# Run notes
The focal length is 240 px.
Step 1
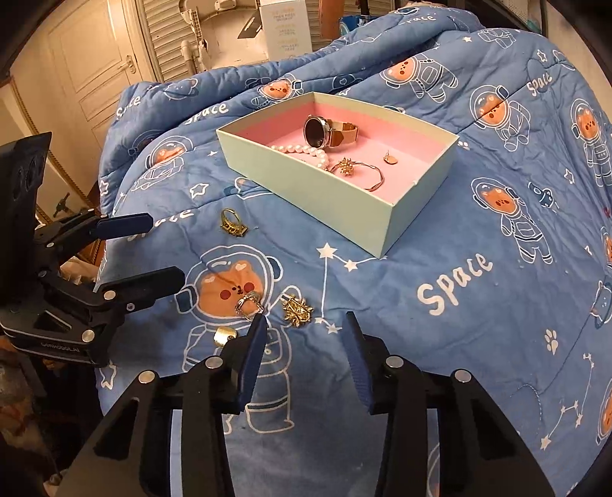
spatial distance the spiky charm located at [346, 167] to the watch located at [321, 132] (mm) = 50
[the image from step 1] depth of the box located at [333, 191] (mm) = 143
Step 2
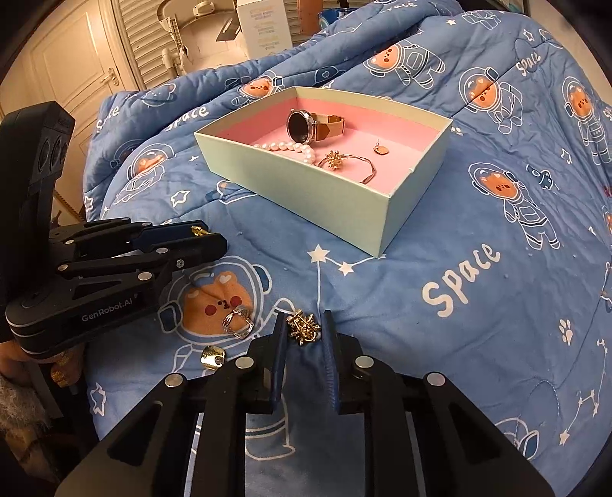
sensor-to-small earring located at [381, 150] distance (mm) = 206
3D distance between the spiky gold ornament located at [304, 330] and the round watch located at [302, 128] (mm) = 189
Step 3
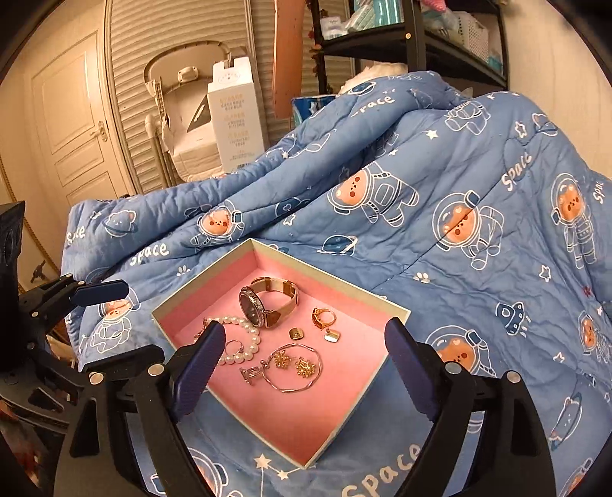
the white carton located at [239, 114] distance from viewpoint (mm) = 458
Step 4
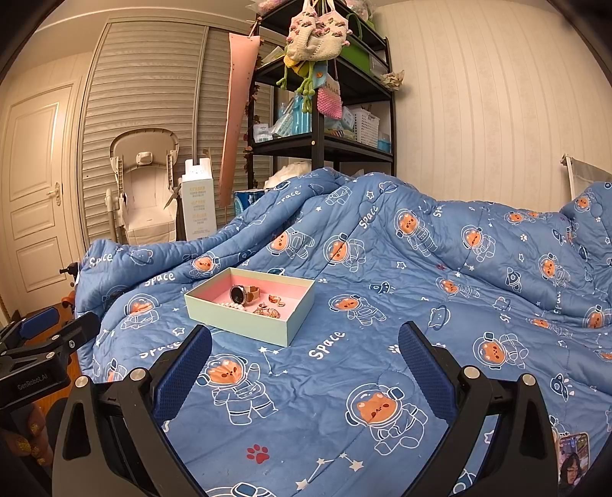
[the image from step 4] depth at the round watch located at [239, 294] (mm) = 433
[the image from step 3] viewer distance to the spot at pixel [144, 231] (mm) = 288
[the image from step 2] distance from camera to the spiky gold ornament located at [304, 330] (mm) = 117
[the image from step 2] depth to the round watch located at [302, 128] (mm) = 209
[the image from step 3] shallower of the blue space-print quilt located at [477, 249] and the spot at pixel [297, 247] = blue space-print quilt located at [477, 249]
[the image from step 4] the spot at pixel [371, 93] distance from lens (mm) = 1183
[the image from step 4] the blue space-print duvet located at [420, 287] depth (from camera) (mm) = 492
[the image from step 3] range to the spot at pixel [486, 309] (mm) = 213
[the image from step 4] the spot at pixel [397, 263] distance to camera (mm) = 553
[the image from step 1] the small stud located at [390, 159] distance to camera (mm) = 223
